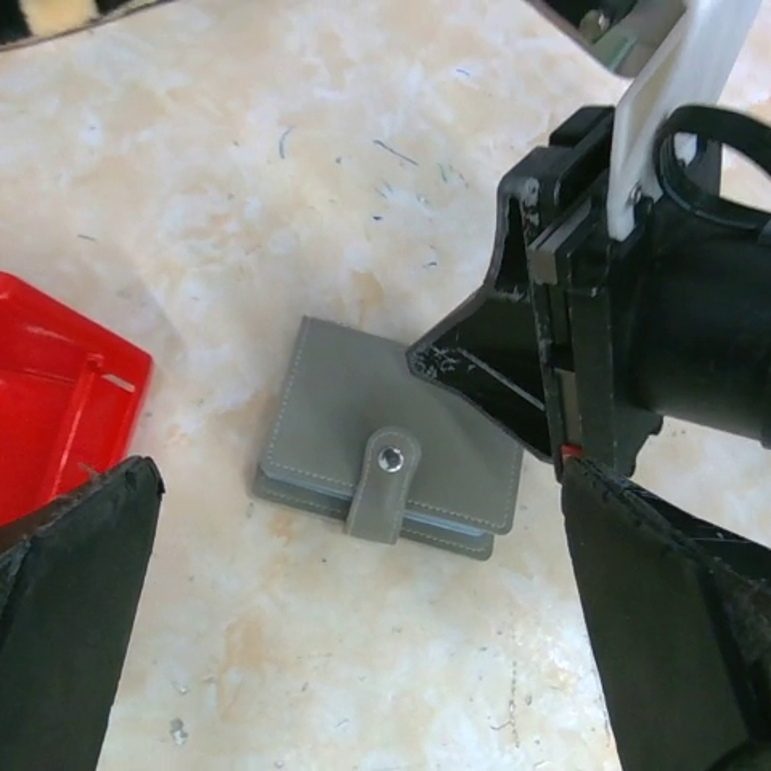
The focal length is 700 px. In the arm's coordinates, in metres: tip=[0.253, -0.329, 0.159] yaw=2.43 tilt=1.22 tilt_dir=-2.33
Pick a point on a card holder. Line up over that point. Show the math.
Card holder: at (387, 458)
Where the gripper would land: (307, 550)
Gap right in the image: about 0.028 m
Gap up in the image: about 0.032 m
Image right, in the arm's axes = (cos(yaw), sin(yaw)) = (cos(2.43), sin(2.43)) = (-0.757, 0.653)
Image up, in the arm's axes = (-sin(yaw), cos(yaw)) = (-0.653, -0.757)
Move = gap right * image right + gap up * image up = 0.028 * (-0.757, 0.653) + 0.032 * (-0.653, -0.757) = (-0.042, -0.006) m
Goal = tip + move = (0.253, -0.329) + (-0.042, -0.006) = (0.211, -0.335) m
Distance to move = sqrt((-0.042)^2 + (-0.006)^2) = 0.042 m
Lined up before the move (within 0.02 m)? 0.042 >= 0.02, so no
